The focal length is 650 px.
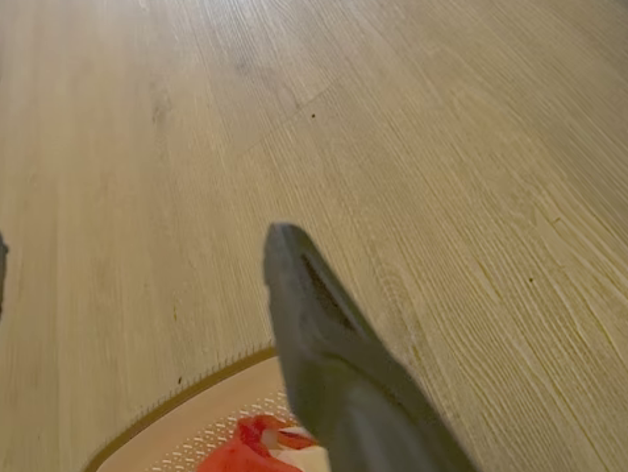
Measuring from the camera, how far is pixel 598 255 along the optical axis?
0.566 meters

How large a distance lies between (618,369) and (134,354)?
20.41 inches

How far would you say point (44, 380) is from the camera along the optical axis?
36.02 inches

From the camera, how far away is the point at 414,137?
713 mm

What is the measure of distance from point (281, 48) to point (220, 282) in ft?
1.137

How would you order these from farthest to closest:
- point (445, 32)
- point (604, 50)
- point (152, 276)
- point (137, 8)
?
point (137, 8), point (152, 276), point (445, 32), point (604, 50)

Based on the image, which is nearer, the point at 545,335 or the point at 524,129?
the point at 545,335

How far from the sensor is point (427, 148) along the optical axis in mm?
697

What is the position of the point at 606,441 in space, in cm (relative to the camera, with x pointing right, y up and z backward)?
(18.2, -13.0, -51.4)

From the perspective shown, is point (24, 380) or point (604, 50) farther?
point (24, 380)

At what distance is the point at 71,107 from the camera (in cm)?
125.8

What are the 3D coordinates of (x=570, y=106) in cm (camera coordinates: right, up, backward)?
(21.3, 11.4, -62.9)

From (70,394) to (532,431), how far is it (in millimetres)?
576

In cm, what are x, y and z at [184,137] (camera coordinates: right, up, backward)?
(-18.8, 14.3, -96.4)

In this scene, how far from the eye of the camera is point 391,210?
2.267ft

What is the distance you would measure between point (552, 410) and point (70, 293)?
67.9 cm

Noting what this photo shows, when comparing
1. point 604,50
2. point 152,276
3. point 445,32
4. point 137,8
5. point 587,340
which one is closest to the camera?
point 587,340

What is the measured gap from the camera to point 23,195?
4.011ft

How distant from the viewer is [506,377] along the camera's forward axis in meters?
0.566

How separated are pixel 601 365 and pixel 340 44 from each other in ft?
1.555

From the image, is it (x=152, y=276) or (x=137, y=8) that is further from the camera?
(x=137, y=8)

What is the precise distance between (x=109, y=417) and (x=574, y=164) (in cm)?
57.0

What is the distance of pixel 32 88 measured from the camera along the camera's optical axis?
143.4 centimetres
